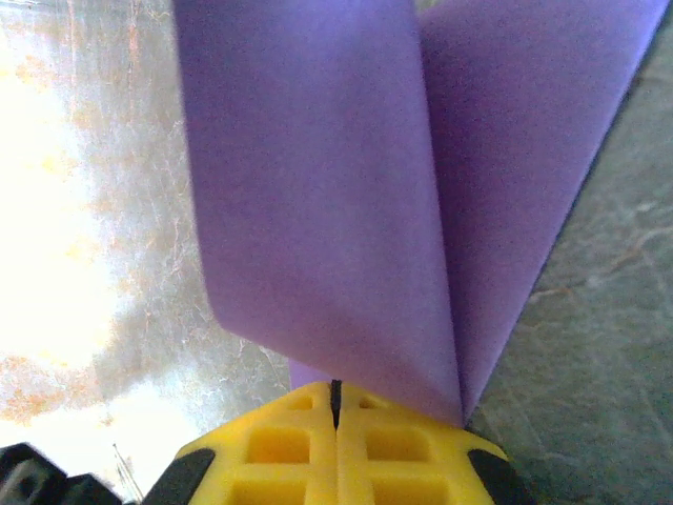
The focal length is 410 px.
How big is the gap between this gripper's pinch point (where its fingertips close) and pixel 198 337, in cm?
10.3

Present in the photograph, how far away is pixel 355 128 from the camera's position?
62 millimetres

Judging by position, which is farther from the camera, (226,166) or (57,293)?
(57,293)

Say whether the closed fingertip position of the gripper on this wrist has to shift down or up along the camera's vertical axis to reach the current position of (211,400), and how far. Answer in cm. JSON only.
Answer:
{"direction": "down", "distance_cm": 3.2}

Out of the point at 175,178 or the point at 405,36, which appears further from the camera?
the point at 175,178

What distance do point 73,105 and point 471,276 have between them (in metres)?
0.32

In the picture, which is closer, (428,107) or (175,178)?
(428,107)

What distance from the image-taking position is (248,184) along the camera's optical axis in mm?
66

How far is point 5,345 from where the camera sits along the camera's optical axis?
0.59 m

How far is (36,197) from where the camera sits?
61.9cm

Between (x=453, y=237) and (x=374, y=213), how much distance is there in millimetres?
13

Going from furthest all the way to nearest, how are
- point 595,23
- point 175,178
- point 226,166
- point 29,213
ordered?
point 29,213, point 175,178, point 226,166, point 595,23

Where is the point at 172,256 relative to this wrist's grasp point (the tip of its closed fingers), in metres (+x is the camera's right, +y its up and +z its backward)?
(-0.074, 0.032, -0.085)

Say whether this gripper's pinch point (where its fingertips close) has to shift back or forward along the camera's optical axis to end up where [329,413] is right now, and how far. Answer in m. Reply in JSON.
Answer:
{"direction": "back", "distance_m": 0.018}

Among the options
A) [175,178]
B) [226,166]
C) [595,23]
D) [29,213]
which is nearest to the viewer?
[595,23]

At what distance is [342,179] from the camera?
0.211 feet

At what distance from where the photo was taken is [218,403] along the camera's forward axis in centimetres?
17.5

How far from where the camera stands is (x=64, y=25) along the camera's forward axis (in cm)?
24.8

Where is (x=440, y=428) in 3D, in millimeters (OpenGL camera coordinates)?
(17, -31, -70)

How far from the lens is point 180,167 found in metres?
0.15

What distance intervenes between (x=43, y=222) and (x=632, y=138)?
2.483 feet

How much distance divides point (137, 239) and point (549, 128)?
22.0cm

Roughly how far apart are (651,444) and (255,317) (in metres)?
0.06

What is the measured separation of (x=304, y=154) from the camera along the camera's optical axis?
6.4 centimetres

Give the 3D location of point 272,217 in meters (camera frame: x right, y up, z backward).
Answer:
(-0.011, 0.005, -0.068)

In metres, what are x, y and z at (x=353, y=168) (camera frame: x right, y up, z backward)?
(0.002, 0.012, -0.063)

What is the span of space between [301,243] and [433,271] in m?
0.02
